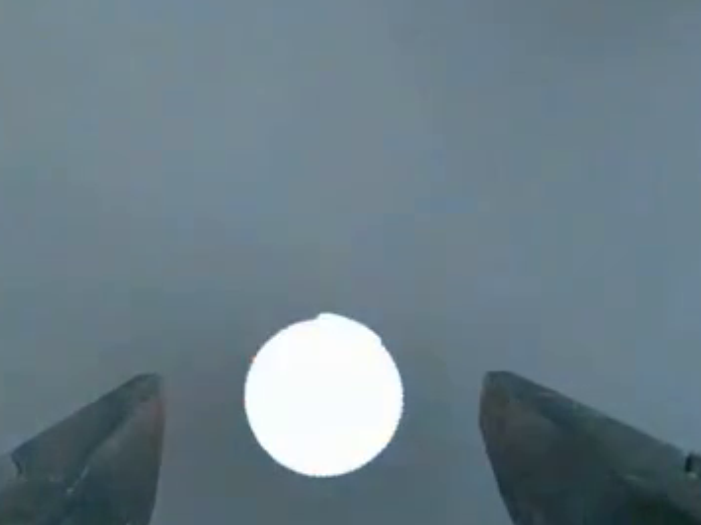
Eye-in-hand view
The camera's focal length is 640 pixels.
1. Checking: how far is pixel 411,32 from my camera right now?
20.0 cm.
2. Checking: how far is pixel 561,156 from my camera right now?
20.4 cm.
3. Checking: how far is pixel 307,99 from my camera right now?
19.2 cm.
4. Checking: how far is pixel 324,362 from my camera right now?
12.0 cm.
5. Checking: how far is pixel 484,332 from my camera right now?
19.2 cm.
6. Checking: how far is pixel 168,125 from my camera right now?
18.3 cm.
